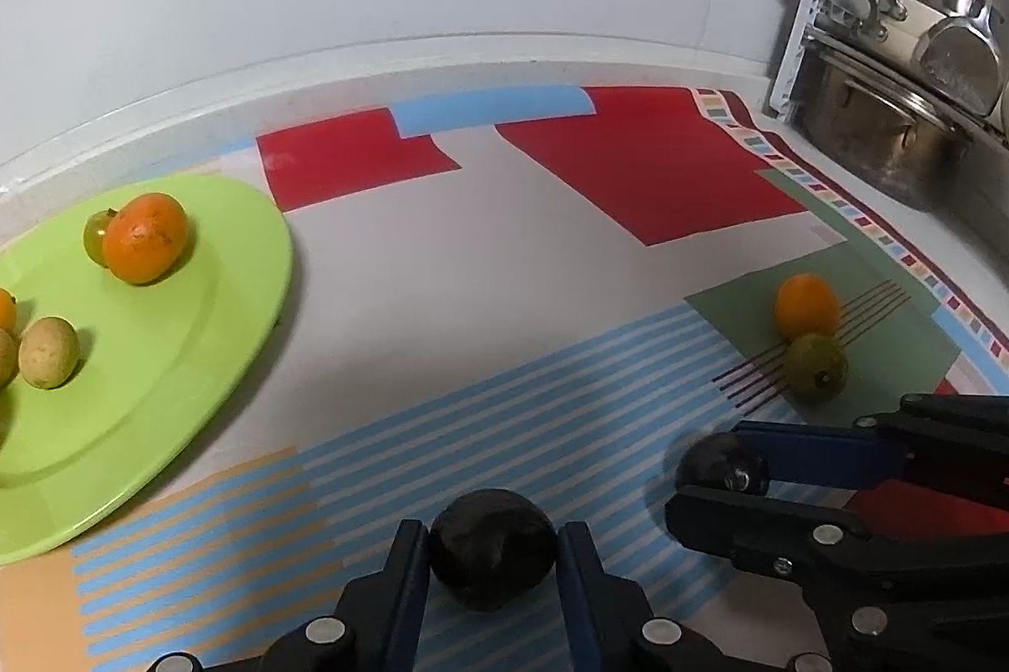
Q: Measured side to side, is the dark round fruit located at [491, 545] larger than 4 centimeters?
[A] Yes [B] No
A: [B]
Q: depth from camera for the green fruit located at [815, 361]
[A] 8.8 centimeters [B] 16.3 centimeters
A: [B]
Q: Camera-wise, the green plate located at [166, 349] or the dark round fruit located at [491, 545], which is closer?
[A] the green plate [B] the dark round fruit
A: [B]
